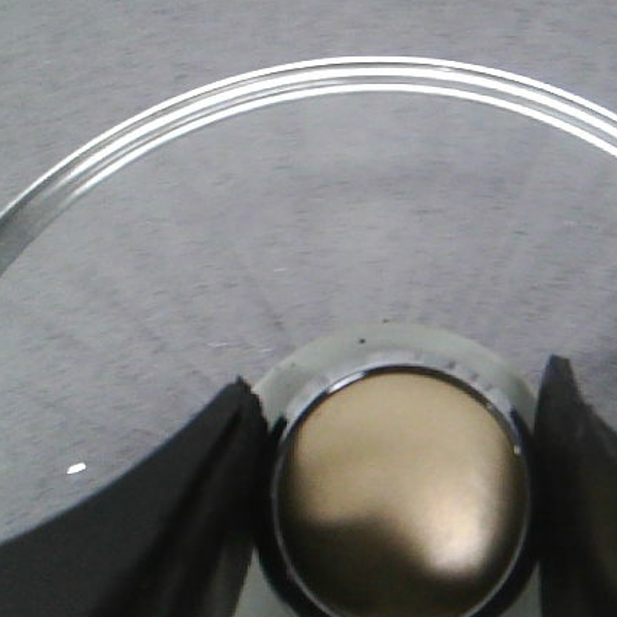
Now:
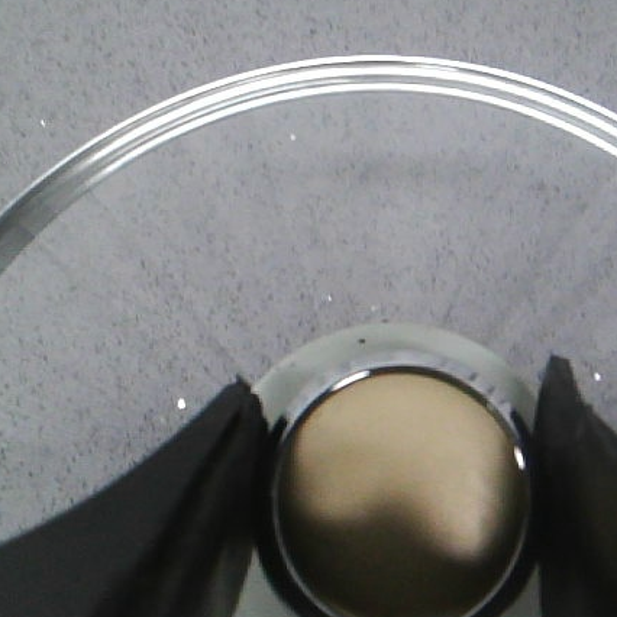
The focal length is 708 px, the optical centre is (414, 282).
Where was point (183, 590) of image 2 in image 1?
on the gripper
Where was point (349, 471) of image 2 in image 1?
moved
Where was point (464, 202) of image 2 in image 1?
[351, 235]
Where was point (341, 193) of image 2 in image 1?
[226, 238]
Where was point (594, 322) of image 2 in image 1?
[487, 343]
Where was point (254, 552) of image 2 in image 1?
on the gripper
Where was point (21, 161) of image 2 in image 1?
out of view
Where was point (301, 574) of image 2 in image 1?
on the gripper
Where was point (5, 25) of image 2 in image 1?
out of view
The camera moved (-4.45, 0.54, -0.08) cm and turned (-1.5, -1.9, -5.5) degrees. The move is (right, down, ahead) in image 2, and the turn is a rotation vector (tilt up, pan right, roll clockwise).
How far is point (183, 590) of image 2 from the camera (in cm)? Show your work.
In image 1: it moves with the camera, so can't triangulate
Estimated depth: about 8.1 cm
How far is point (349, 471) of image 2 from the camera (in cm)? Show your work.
In image 1: it moved, so can't triangulate
Estimated depth: about 10.7 cm
